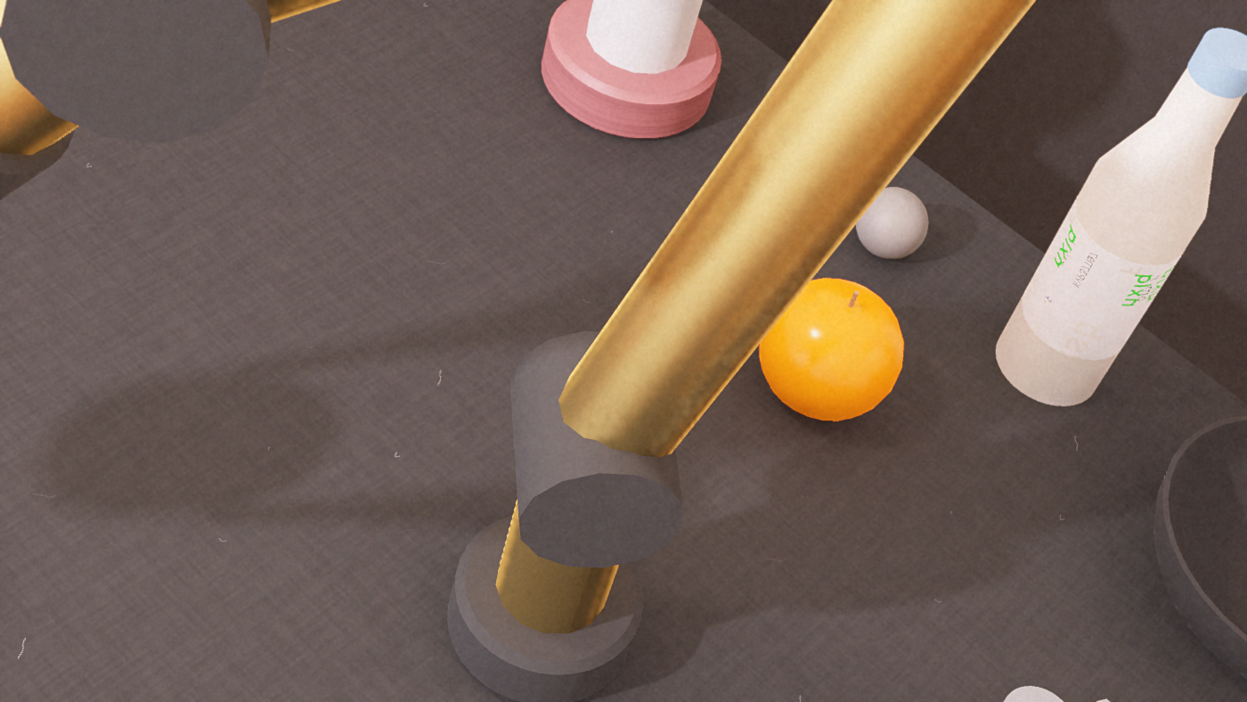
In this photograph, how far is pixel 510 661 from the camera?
0.762 metres

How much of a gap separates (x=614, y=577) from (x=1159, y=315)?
842mm

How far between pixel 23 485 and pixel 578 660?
26.8 centimetres

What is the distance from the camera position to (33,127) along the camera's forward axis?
1.590 feet

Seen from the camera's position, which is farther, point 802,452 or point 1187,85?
point 802,452

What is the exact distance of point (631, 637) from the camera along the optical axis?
30.78 inches

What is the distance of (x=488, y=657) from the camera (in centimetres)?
76.8

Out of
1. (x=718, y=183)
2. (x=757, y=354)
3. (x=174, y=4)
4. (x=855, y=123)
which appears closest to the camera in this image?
(x=174, y=4)

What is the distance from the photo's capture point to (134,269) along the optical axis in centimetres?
90.2

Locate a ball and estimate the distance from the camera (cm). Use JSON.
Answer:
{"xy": [893, 224], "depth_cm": 99.0}

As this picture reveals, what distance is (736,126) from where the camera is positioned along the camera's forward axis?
1.070 m

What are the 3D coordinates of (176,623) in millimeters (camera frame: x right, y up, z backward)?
(-197, -120, -777)

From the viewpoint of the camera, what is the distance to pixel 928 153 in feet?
5.098

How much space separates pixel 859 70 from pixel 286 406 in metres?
0.416

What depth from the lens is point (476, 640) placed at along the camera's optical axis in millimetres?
768

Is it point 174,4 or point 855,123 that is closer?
point 174,4

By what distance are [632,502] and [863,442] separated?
27.4cm

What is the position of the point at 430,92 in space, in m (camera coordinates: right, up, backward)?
(-0.113, 0.152, -1.034)
